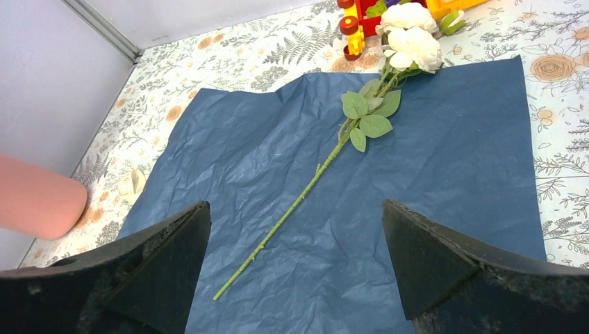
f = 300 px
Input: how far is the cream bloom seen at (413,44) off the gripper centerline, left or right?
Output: right 15 cm
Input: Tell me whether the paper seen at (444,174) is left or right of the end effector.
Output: right
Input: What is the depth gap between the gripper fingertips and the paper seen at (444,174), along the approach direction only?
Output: 13 cm
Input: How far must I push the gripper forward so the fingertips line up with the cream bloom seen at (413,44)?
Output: 28 cm
